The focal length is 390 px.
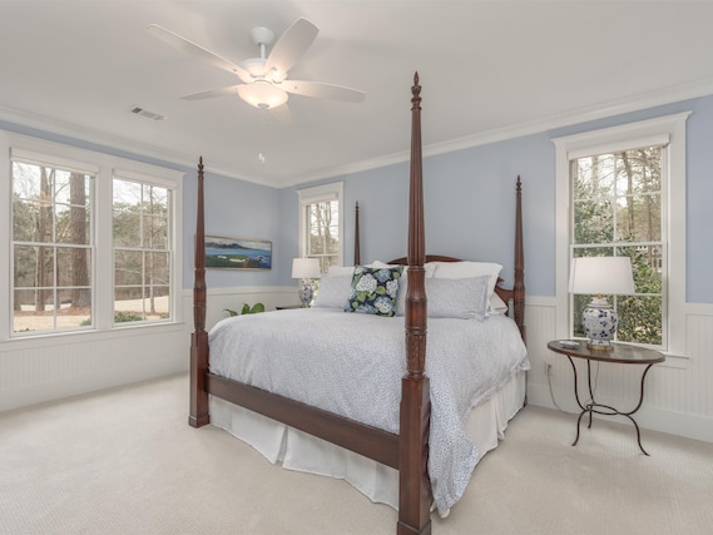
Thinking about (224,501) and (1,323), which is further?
(1,323)

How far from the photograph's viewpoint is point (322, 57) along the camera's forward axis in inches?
96.1

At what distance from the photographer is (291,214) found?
220 inches

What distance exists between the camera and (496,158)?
3829mm

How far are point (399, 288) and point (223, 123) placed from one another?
2.22 meters

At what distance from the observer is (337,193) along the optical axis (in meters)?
5.06

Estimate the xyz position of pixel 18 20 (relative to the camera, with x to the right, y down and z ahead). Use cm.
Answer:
(-186, -136, 205)

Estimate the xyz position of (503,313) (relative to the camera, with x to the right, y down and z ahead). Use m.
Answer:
(1.31, 0.42, 3.53)

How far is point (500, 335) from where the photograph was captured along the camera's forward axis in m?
2.91

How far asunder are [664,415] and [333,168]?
4.10 metres

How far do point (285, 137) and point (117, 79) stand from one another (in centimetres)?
157

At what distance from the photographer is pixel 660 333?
3.14 metres

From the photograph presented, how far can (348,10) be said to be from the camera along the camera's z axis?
6.65 feet

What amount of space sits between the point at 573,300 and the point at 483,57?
7.21ft

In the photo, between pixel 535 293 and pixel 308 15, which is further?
pixel 535 293

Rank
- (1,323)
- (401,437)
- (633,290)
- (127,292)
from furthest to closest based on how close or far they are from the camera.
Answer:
(127,292)
(1,323)
(633,290)
(401,437)

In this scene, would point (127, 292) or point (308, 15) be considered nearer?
point (308, 15)

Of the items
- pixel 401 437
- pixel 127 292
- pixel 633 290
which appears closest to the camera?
pixel 401 437

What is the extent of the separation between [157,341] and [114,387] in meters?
0.62

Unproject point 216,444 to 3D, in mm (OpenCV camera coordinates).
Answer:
(-970, 1217, 2619)

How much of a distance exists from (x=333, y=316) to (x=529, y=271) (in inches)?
75.1

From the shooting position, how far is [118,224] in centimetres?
402

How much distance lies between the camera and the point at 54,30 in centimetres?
214
